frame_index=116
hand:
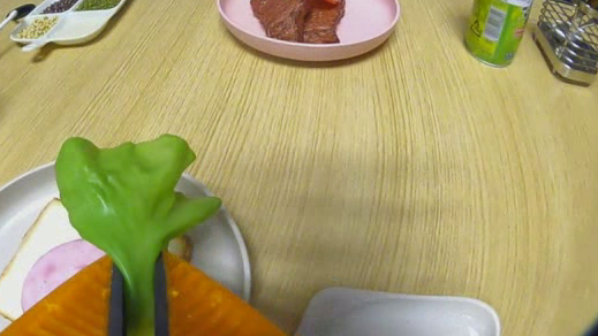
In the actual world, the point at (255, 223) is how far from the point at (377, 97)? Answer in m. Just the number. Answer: 0.16
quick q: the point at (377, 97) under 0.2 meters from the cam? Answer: no
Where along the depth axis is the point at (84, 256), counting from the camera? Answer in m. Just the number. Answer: 0.19
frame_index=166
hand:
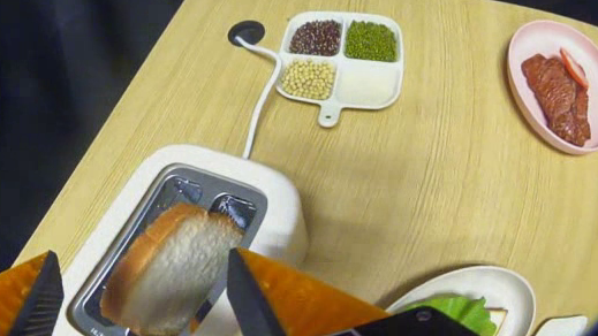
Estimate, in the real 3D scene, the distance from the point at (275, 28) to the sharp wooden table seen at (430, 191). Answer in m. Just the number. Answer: 0.33
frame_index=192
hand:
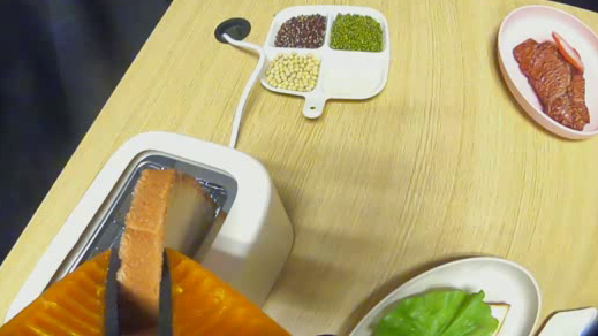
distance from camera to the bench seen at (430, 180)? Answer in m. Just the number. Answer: 0.37
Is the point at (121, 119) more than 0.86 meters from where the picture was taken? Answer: no
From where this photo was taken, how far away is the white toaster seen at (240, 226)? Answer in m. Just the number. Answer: 0.20
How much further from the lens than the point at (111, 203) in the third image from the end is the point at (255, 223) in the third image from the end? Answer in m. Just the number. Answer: 0.11
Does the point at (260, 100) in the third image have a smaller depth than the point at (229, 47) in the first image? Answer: no
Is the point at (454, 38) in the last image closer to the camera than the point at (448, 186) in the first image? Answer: no
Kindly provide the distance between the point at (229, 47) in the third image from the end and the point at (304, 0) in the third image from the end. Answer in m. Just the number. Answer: 0.10
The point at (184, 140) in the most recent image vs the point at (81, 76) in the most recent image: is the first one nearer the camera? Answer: yes
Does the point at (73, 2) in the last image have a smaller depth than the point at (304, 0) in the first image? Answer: no
